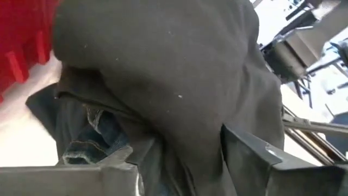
For alignment with the black cloth @ (164, 71), the direction of travel is left.
Looking through the wrist camera, the vertical separation between the gripper's forward line and the black cloth @ (164, 71) is 4 centimetres up.
